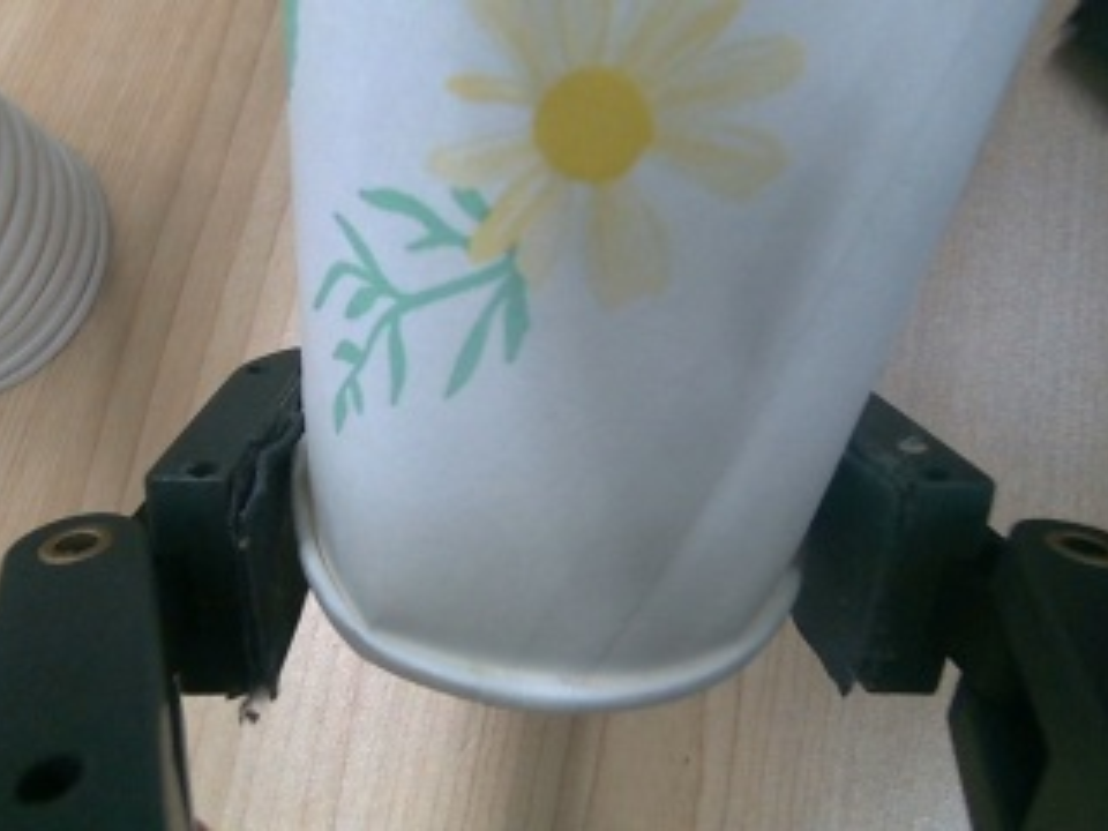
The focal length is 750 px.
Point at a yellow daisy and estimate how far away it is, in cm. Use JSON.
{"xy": [628, 81], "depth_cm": 3.6}
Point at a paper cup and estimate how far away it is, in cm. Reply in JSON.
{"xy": [628, 188], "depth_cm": 3.9}
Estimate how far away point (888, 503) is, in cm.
6.1
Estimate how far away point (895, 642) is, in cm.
6.4
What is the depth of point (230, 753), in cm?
15.1
